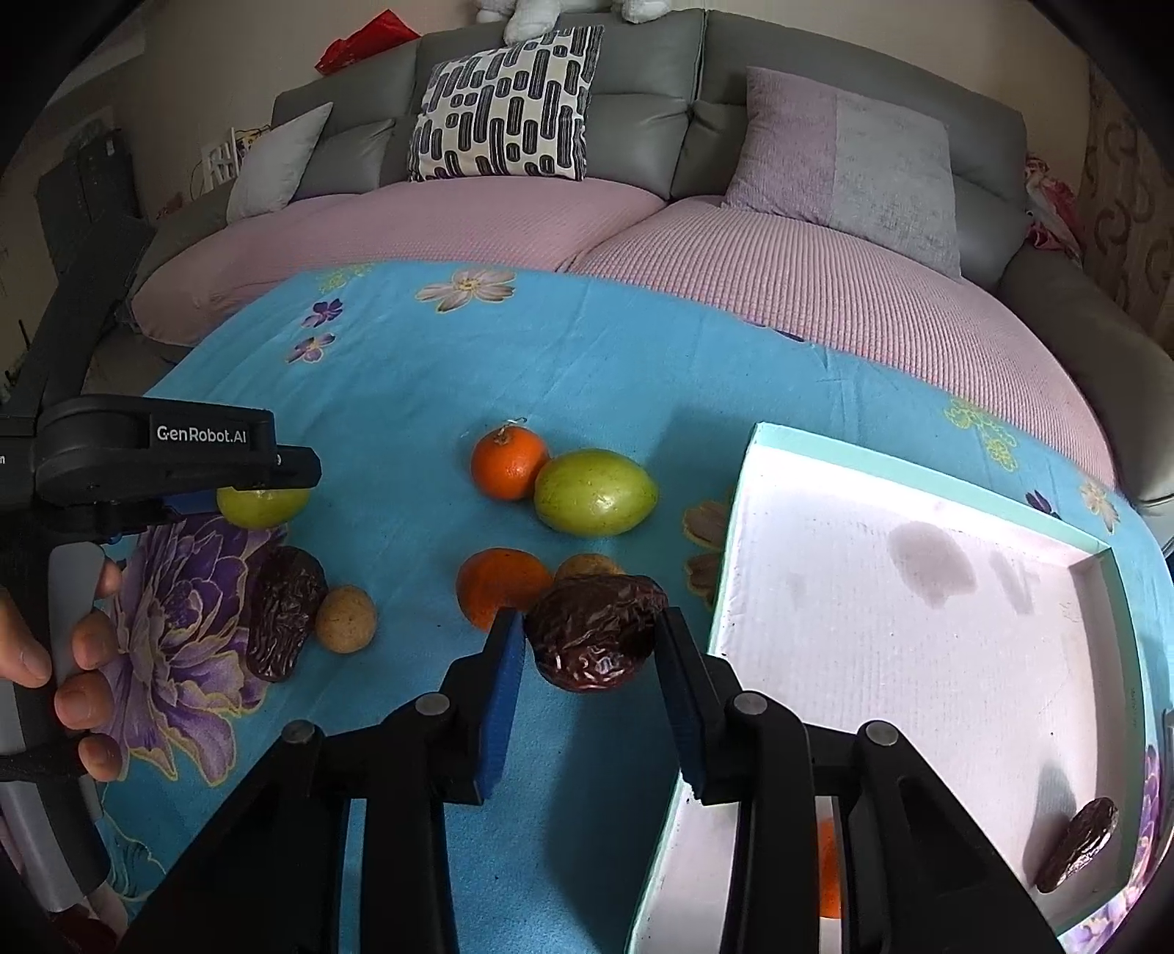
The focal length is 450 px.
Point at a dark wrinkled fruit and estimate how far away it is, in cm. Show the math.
Location: (588, 630)
Endpoints: (594, 575), (598, 690)
Size in the image = √((598 − 594)² + (690 − 575)²) = 115 px
Actual size ≈ 3.1 cm
Distance = focal length × actual size / size in the image = 450 × 3.1 / 115 = 12.1 cm
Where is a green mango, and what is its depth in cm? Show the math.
Location: (593, 492)
Endpoints: (536, 482), (655, 505)
Size in the image = √((655 − 536)² + (505 − 482)²) = 121 px
Actual size ≈ 4.9 cm
Distance = focal length × actual size / size in the image = 450 × 4.9 / 121 = 18.2 cm
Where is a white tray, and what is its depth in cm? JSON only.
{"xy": [886, 588], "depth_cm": 16.5}
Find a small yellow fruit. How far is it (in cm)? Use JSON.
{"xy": [344, 627], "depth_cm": 14.2}
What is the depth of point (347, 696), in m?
0.14
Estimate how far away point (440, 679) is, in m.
0.15
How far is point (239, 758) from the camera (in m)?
0.12
